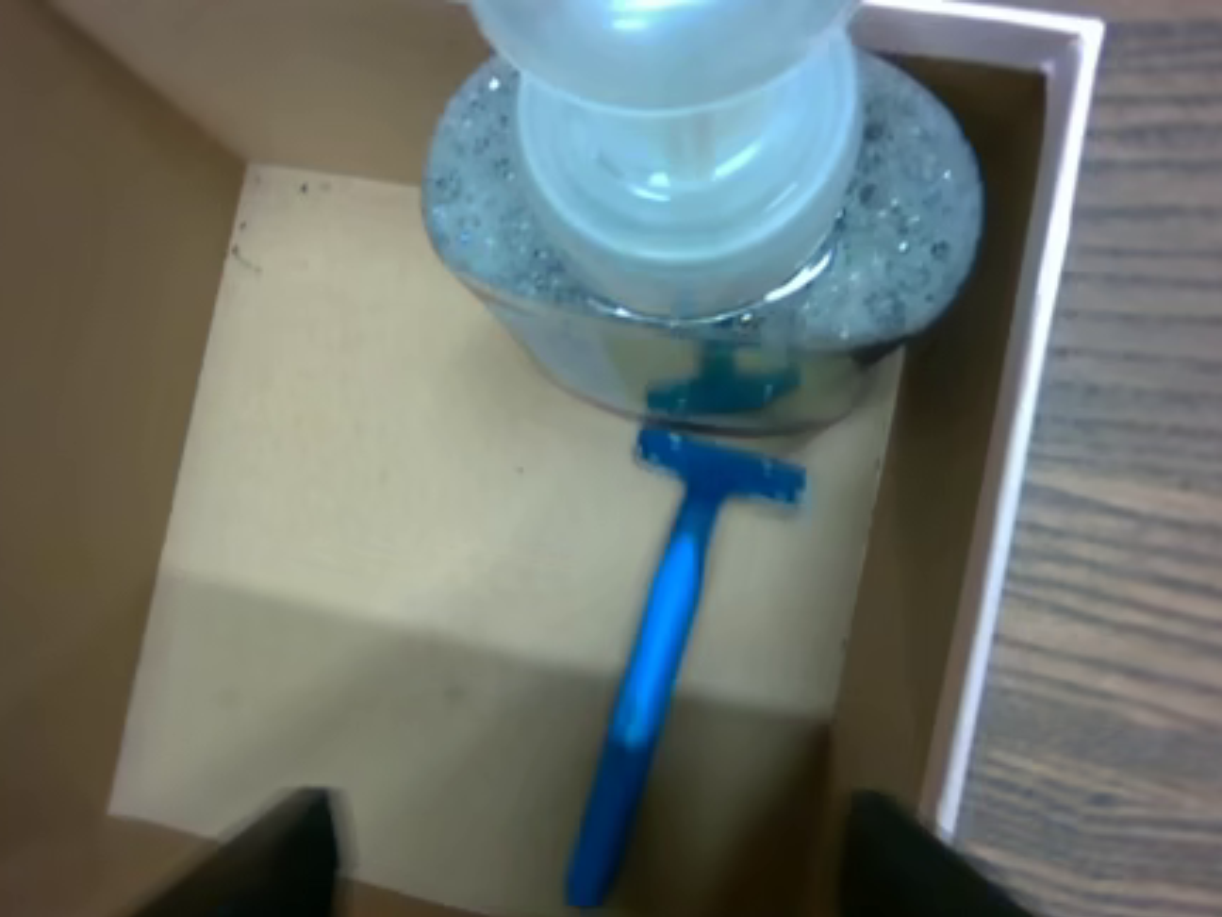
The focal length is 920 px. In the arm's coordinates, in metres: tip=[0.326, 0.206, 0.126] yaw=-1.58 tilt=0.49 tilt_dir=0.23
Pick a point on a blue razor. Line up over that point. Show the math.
Blue razor: pixel (660, 666)
Spot straight below the gripper: (638, 679)
Gap right in the picture ≈ 0.005 m
Gap up in the picture ≈ 0.003 m
Picture right, in the arm's axes = (cos(yaw), sin(yaw)) = (cos(-1.58), sin(-1.58)) = (-0.009, -1.000)
Picture up, in the arm's axes = (-sin(yaw), cos(yaw)) = (1.000, -0.009)
Move = gap right × picture right + gap up × picture up = 0.005 × (-0.009, -1.000) + 0.003 × (1.000, -0.009) = (0.003, -0.005) m
Target = tip + move = (0.326, 0.206) + (0.003, -0.005) = (0.329, 0.201) m
Distance to move = √(0.003² + (-0.005)²) = 0.006 m
Already lined up (within 0.02 m)? 0.006 < 0.02, so yes
